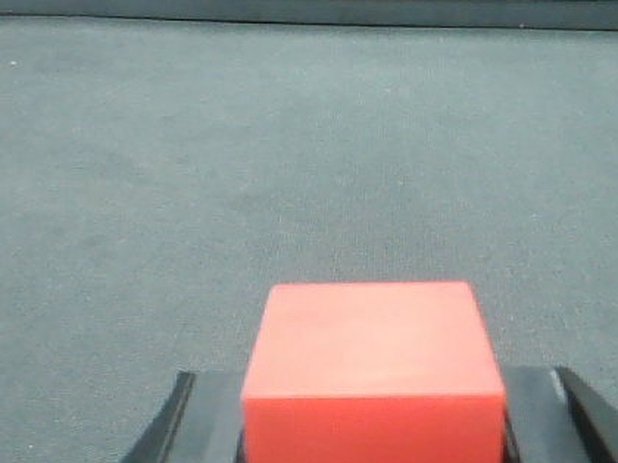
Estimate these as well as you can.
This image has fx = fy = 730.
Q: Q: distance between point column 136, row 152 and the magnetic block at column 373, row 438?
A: 0.609 metres
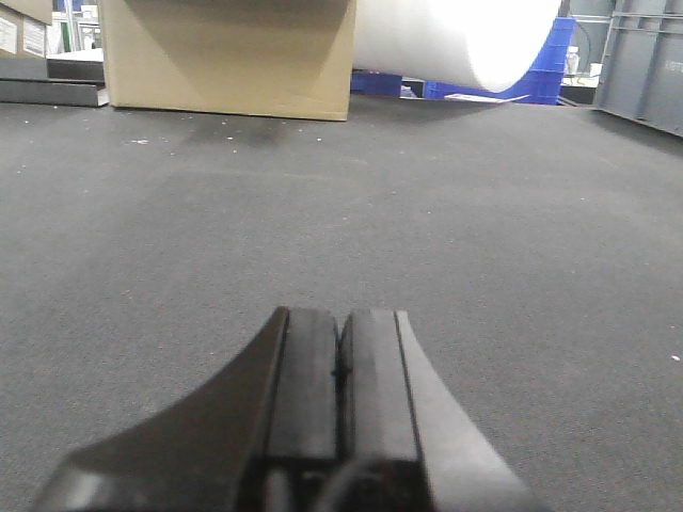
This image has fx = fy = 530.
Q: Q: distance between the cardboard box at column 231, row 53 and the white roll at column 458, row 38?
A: 0.435 metres
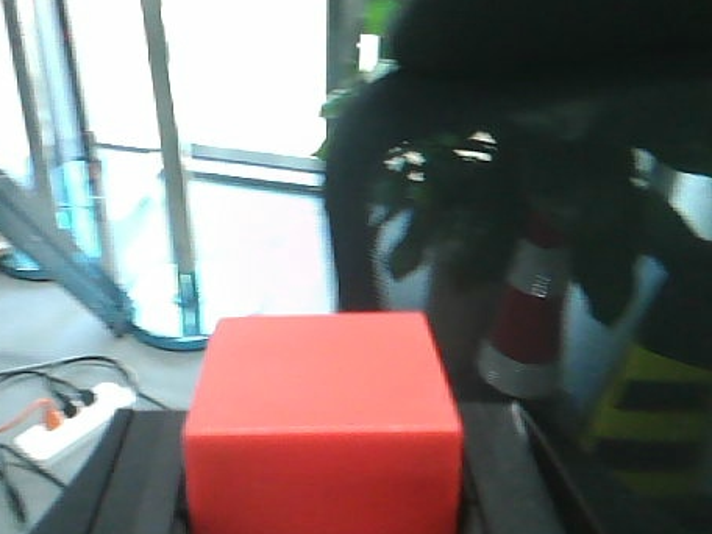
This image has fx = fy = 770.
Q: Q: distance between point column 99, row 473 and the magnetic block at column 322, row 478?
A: 0.027 metres
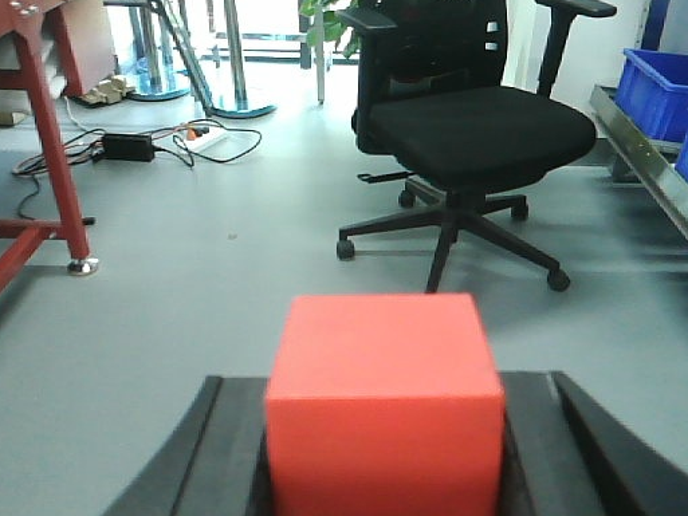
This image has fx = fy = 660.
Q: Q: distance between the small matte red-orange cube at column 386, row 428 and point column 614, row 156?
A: 2.439 metres
